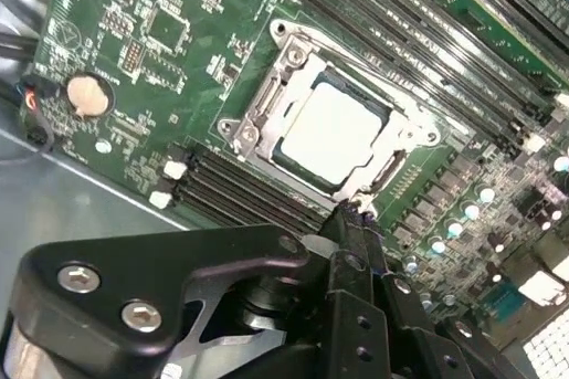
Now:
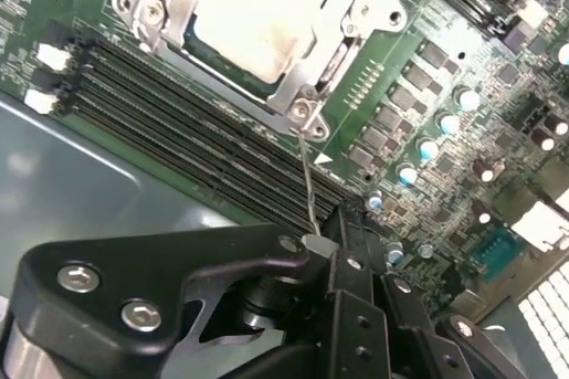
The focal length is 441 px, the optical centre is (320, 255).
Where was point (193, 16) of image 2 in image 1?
[281, 138]
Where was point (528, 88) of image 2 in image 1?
[531, 183]
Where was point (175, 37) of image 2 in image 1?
[265, 151]
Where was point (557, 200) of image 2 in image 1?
[552, 268]
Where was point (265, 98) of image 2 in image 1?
[332, 194]
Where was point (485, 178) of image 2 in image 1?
[498, 250]
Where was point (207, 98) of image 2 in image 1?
[284, 191]
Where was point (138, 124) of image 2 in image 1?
[228, 209]
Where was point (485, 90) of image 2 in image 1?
[498, 184]
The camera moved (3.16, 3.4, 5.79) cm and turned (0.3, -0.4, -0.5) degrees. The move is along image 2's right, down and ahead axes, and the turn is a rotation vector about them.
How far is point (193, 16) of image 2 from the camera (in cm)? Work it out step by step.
In image 1: (281, 138)
Lens distortion: small
With the camera's turn undone = (281, 138) rotated by (-0.3, 0.4, 0.5) degrees = (285, 140)
Parallax in y = 140 - 16 = 124 px
Pixels from centre = 140 - 255 = -115 px
Depth = (focal length * move down - pixels from centre * move ahead) / parallax = (441 * 3.4 - (-115) * 5.79) / 124 = (1499.4 - (-665.85)) / 124 = 2165.25 / 124 = 17.5 cm
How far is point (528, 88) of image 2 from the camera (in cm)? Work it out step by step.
In image 1: (531, 183)
Lens distortion: small
With the camera's turn undone = (531, 183) rotated by (-0.3, 0.4, 0.5) degrees = (535, 187)
Parallax in y = 187 - 88 = 99 px
Pixels from centre = 187 - 255 = -68 px
Depth = (focal length * move down - pixels from centre * move ahead) / parallax = (441 * 3.4 - (-68) * 5.79) / 99 = (1499.4 - (-393.72)) / 99 = 1893.12 / 99 = 19.1 cm
